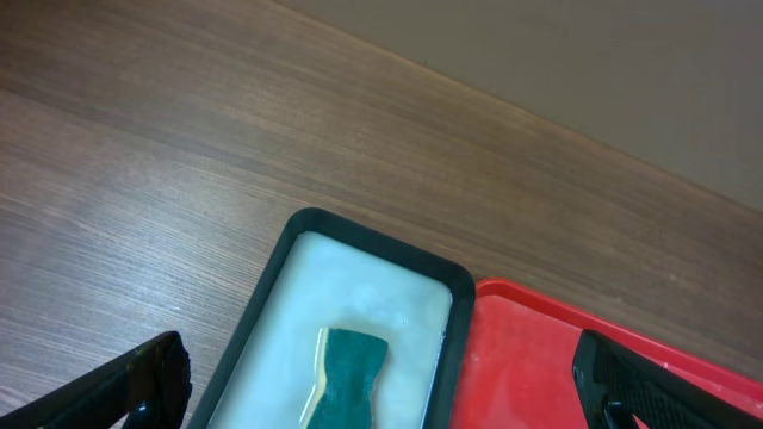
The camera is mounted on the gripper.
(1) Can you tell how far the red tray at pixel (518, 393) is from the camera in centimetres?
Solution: Roughly 36.8cm
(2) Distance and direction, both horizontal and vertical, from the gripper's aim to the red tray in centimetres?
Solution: 13.0cm to the right, 24.4cm down
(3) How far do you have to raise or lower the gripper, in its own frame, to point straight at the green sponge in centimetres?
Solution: 17.7cm down
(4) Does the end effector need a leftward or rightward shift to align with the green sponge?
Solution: Left
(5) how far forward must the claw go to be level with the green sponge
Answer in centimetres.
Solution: Roughly 16.8cm
